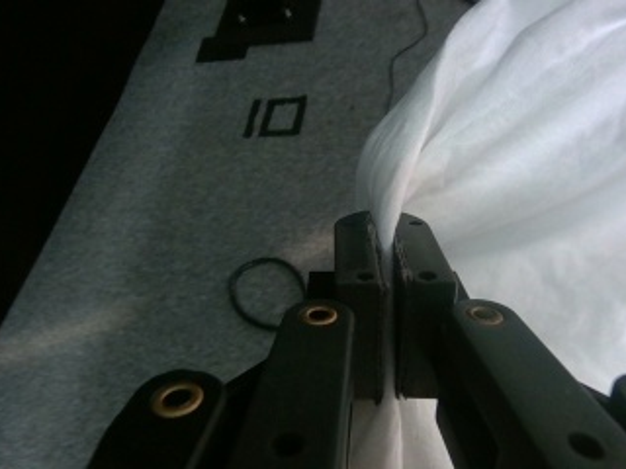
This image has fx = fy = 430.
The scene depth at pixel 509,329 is 68mm.
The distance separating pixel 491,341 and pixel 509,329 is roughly 5mm.
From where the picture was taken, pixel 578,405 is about 52mm away.
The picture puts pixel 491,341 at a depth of 66mm.
